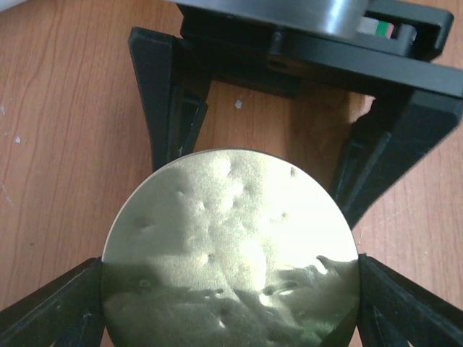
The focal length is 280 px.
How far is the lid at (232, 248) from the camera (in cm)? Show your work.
Real span ≈ 8.0 cm
Opposite edges: (104, 248), (356, 248)
Span in pixels = 356 − 104 = 252 px
Distance = focal length × real span ÷ span in pixels = 280 × 8.0 ÷ 252 = 8.9 cm
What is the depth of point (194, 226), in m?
0.09
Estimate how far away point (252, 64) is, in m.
0.14
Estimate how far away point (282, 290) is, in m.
0.09
